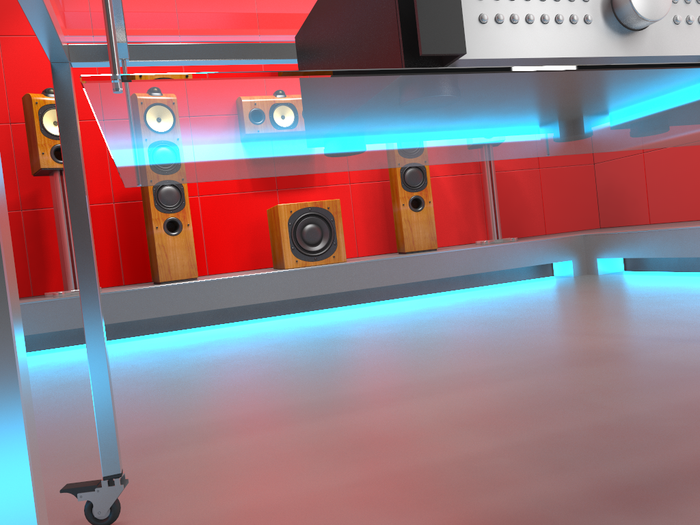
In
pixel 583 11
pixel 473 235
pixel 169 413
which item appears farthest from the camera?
pixel 473 235

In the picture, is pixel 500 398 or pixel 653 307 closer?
pixel 500 398

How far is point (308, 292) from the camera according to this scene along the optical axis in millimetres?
3194

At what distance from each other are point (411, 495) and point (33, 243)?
331 centimetres

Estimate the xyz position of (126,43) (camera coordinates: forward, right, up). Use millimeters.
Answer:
(835, -308, 302)

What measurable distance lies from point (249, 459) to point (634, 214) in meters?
4.04

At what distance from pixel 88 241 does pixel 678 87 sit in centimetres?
74

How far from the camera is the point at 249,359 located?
6.84 ft

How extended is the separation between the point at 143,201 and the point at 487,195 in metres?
2.09

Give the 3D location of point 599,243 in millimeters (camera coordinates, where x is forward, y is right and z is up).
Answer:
(3597, 1479, 116)

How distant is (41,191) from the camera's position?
11.6 feet

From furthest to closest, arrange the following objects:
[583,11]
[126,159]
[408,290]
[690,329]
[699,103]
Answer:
[408,290] → [690,329] → [699,103] → [126,159] → [583,11]

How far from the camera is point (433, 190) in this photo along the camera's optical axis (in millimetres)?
4282

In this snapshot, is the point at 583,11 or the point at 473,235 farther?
the point at 473,235

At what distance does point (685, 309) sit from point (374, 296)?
1.74 metres

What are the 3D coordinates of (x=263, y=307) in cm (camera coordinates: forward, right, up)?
(332, -47, -25)

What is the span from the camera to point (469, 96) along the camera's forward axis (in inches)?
20.3

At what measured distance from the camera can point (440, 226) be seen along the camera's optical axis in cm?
430

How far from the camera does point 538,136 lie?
2.66ft

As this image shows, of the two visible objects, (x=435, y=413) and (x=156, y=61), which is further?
(x=435, y=413)

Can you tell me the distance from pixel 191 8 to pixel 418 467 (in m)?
0.74

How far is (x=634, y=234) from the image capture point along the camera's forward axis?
3.32 metres

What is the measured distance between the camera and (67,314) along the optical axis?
2.84 metres
